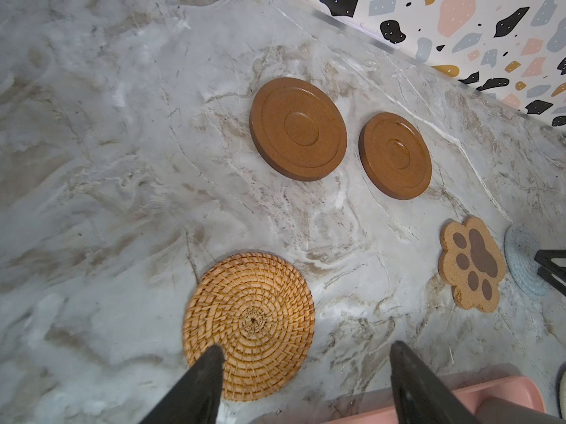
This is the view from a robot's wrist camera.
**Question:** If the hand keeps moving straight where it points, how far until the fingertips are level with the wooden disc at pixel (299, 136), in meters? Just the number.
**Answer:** 0.200

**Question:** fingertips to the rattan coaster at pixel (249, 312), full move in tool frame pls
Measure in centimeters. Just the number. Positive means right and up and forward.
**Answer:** [-4.6, -6.3, 7.9]

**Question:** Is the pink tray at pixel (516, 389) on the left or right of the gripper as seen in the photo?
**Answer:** right

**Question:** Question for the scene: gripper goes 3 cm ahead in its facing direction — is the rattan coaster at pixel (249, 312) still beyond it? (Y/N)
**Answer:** Y

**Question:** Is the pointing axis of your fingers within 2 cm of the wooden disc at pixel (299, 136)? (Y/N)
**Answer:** N

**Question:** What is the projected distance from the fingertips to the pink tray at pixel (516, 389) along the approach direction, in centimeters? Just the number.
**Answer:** 11.0

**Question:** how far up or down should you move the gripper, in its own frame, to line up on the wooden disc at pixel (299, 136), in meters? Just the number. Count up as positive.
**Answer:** 0.049

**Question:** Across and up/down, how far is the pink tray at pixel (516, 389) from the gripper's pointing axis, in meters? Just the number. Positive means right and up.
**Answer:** [0.258, -0.216]

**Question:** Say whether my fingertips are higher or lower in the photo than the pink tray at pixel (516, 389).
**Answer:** higher

